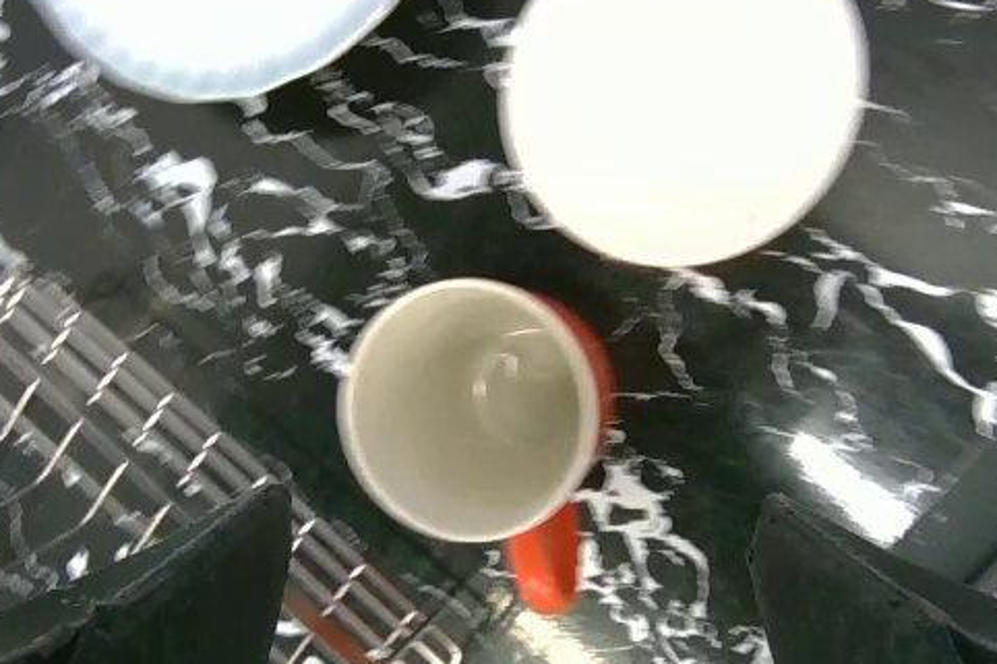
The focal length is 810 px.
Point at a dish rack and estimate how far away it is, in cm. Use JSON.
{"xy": [25, 451], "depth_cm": 42.0}
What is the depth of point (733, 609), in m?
0.34
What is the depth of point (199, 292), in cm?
38.6
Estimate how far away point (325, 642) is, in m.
0.39
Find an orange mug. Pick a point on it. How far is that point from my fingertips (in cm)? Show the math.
Where the fingertips would meet: pixel (513, 516), depth ≈ 14.9 cm
Orange mug: pixel (476, 389), depth ≈ 32.2 cm
Forward = object depth - fingertip depth = 32.2 - 14.9 = 17.3 cm
Right of the fingertips ≈ -1.7 cm
Down from the fingertips ≈ -2.7 cm
Distance = sqrt(forward^2 + right^2 + down^2) = sqrt(17.3^2 + (-1.7)^2 + (-2.7)^2) = 17.6 cm
